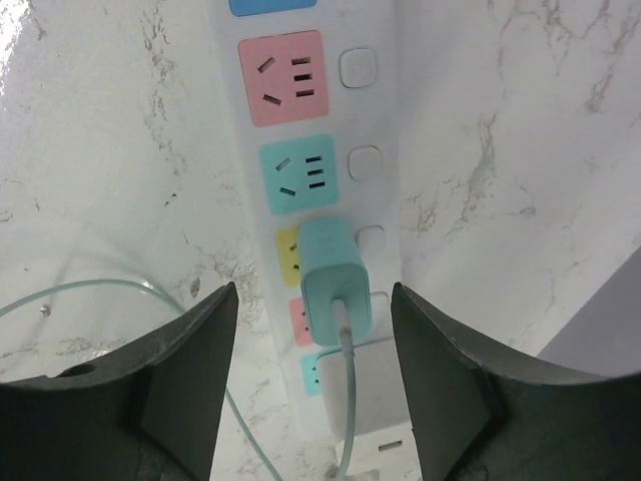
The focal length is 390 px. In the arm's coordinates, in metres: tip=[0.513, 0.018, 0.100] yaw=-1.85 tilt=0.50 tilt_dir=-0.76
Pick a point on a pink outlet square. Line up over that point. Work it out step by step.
Pink outlet square: pixel (294, 306)
Where the gripper would land: (279, 222)
Error right in the image: about 0.007 m
Error up in the image: about -0.058 m
Image right, in the arm's axes = (cos(yaw), sin(yaw)) = (cos(-1.85), sin(-1.85)) = (-0.276, -0.961)
Image up, in the arm's axes = (-sin(yaw), cos(yaw)) = (0.961, -0.276)
Move = error right * image right + error up * image up = 0.007 * (-0.276, -0.961) + (-0.058) * (0.961, -0.276) = (-0.058, 0.009) m
Goal = tip + move = (0.513, 0.018) + (-0.058, 0.009) = (0.455, 0.027) m
Length of the move = sqrt((-0.058)^2 + 0.009^2) = 0.059 m
Lined up to begin with (within 0.02 m)? 0.059 >= 0.02, so no
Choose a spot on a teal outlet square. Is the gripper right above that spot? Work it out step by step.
Teal outlet square: pixel (298, 167)
Where the gripper would land: (279, 222)
Error right in the image: about 0.012 m
Error up in the image: about 0.031 m
Image right, in the arm's axes = (cos(yaw), sin(yaw)) = (cos(-1.85), sin(-1.85)) = (-0.276, -0.961)
Image up, in the arm's axes = (-sin(yaw), cos(yaw)) = (0.961, -0.276)
Move = error right * image right + error up * image up = 0.012 * (-0.276, -0.961) + 0.031 * (0.961, -0.276) = (0.026, -0.020) m
Goal = tip + move = (0.513, 0.018) + (0.026, -0.020) = (0.539, -0.002) m
Length of the move = sqrt(0.026^2 + (-0.020)^2) = 0.033 m
Lined up (within 0.02 m)? 0.033 >= 0.02, so no
